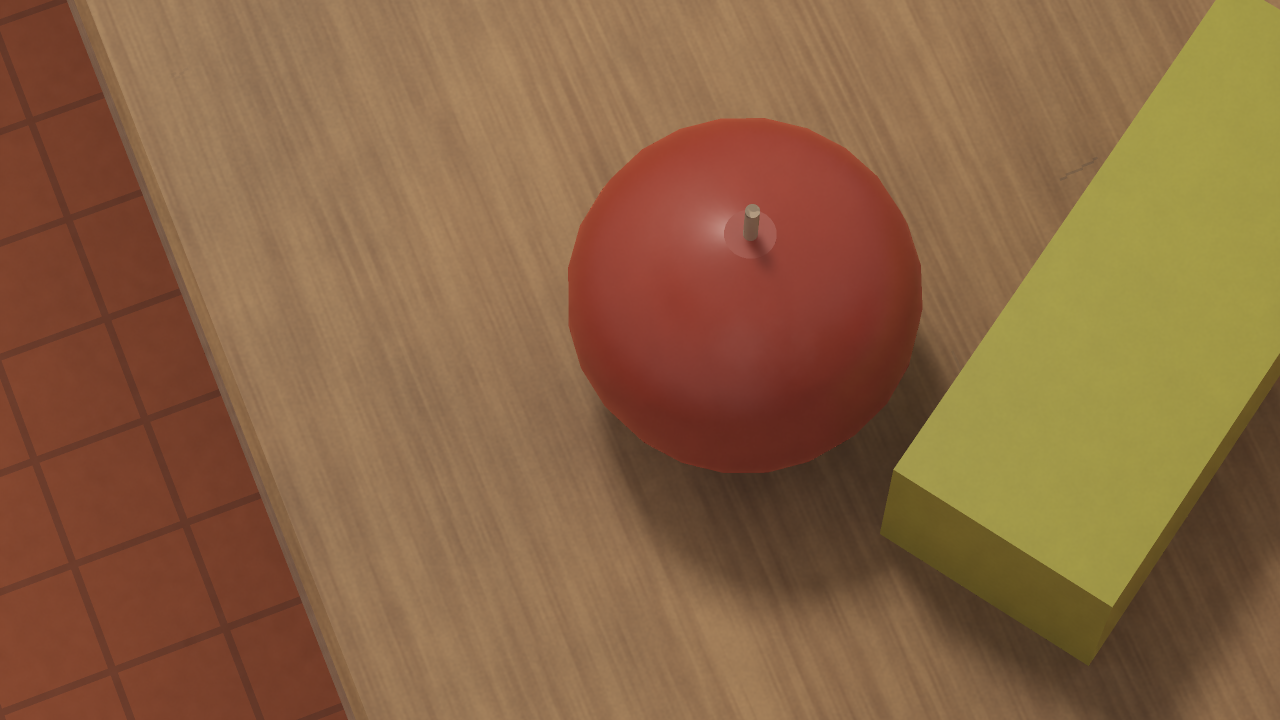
The point at column 61, row 518 — depth? Answer in a sentence.
Answer:
It's 157.7 cm away.
The point at column 1051, row 273 — depth? Answer in a sentence.
Answer:
It's 72.4 cm away.
The point at column 115, row 585 — depth? Answer in a sentence.
Answer:
It's 156.8 cm away.
The point at column 986, row 531 — depth? Answer in a sentence.
Answer:
It's 70.9 cm away.
The point at column 481, row 490 — depth? Answer in a sentence.
Answer:
It's 74.6 cm away.
The point at column 795, row 344 — depth? Answer in a sentence.
Answer:
It's 70.1 cm away.
Straight-line distance, the point at column 986, row 531 to the point at column 61, row 518? Tell me briefly.
Answer:
Best guess: 91.1 cm.
